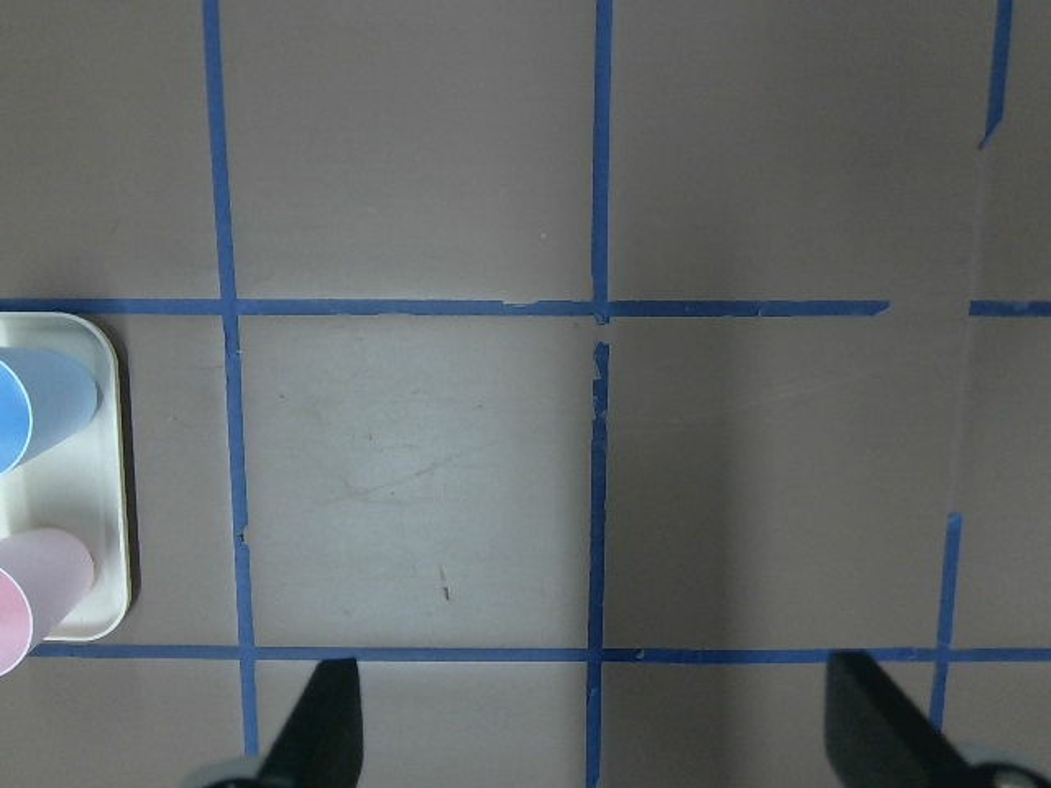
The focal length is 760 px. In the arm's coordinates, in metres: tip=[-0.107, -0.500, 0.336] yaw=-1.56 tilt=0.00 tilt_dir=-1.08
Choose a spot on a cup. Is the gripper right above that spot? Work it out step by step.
Cup: pixel (45, 565)
Where the gripper would land: (550, 425)
Gap right in the image ~ -0.312 m
Gap up in the image ~ -0.072 m
Image right, in the arm's axes = (cos(yaw), sin(yaw)) = (cos(-1.56), sin(-1.56)) = (0.011, -1.000)
Image up, in the arm's axes = (-sin(yaw), cos(yaw)) = (1.000, 0.011)
Move = gap right * image right + gap up * image up = -0.312 * (0.011, -1.000) + (-0.072) * (1.000, 0.011) = (-0.075, 0.311) m
Target = tip + move = (-0.107, -0.500) + (-0.075, 0.311) = (-0.182, -0.189) m
Distance to move = sqrt((-0.075)**2 + 0.311**2) = 0.320 m
Lined up (within 0.02 m)? 0.320 >= 0.02, so no
